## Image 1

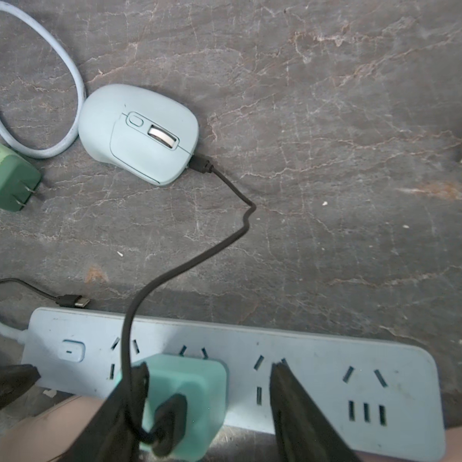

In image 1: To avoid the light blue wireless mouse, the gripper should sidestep right.
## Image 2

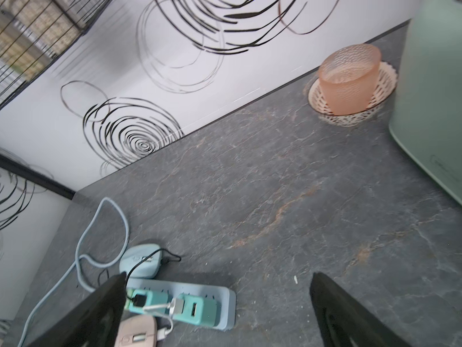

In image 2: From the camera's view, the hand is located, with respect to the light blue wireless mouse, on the right.
